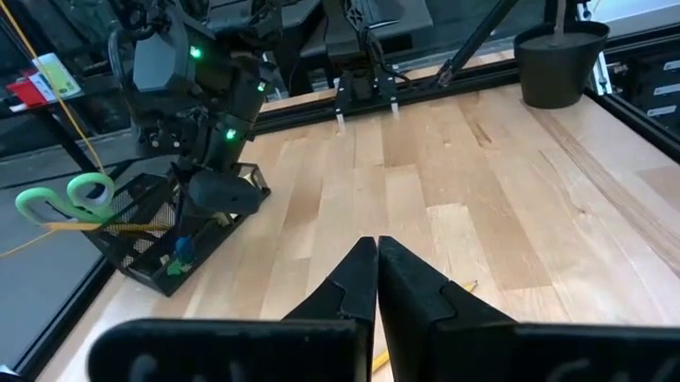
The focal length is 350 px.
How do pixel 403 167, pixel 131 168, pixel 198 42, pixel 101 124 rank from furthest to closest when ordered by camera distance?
pixel 101 124
pixel 131 168
pixel 403 167
pixel 198 42

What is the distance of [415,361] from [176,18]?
32.3 cm

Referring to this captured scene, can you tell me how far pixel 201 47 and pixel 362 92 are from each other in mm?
403

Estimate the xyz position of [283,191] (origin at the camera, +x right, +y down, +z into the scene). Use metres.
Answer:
(-0.092, -0.004, 0.529)

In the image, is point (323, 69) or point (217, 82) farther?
point (323, 69)

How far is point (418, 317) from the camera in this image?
0.064 m

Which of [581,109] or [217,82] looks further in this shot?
[581,109]

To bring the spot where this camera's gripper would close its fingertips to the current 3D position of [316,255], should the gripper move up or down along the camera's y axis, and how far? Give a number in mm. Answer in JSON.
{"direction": "down", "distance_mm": 52}

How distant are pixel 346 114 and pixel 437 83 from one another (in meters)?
0.179

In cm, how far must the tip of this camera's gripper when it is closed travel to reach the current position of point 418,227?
30.2

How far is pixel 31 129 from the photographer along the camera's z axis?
3567 millimetres

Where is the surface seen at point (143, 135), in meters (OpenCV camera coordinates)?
(-0.188, -0.056, 0.323)

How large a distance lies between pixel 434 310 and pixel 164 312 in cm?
41.2

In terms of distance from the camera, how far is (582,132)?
46.7 cm

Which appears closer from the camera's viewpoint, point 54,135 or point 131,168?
point 54,135

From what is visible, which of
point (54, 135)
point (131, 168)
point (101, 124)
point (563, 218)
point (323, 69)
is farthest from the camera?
point (101, 124)

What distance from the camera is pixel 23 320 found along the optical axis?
168.6 cm

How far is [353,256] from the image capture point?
0.088 metres

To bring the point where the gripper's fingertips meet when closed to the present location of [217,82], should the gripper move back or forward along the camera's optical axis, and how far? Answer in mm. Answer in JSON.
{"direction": "forward", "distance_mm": 213}

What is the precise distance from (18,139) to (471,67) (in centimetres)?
476.2

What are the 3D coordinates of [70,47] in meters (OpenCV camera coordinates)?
(-2.457, -1.329, 3.066)

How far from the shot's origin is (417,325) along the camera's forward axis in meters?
0.064

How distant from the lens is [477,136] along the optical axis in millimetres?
519

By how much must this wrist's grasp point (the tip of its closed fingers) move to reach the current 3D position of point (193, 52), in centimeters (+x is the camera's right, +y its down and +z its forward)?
(-13.8, -14.1, 18.4)

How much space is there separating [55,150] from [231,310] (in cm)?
449.1

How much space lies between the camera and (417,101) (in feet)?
2.158

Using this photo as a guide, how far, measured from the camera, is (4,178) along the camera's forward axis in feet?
10.966
